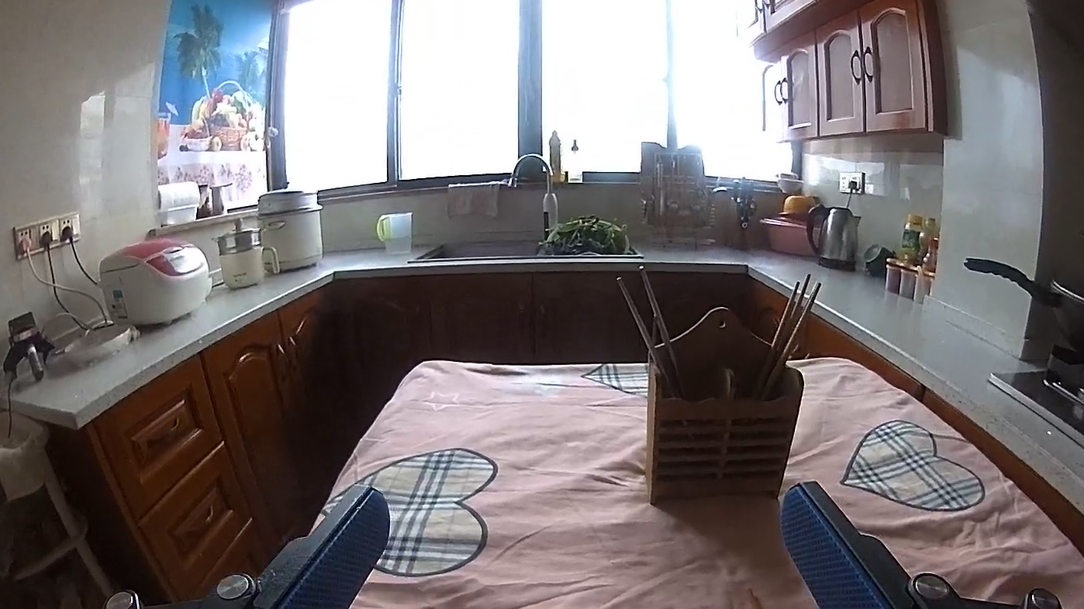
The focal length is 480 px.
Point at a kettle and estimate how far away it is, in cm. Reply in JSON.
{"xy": [829, 226], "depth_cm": 150.0}
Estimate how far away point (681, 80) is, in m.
1.979
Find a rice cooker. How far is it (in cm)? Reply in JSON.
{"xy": [170, 293], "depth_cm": 85.6}
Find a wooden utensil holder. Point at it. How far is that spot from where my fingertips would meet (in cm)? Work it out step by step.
Where the fingertips would meet: at (579, 473), depth ≈ 13.1 cm
Wooden utensil holder: at (712, 443), depth ≈ 43.5 cm
Ahead = object depth - fingertip depth = 43.5 - 13.1 = 30.4 cm
Right of the fingertips ≈ 12.6 cm
Down from the fingertips ≈ 5.5 cm
Straight-line distance = √(ahead² + right² + down²) = √(30.4² + 12.6² + 5.5²) = 33.4 cm
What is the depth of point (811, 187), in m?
1.983
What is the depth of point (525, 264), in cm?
149.2
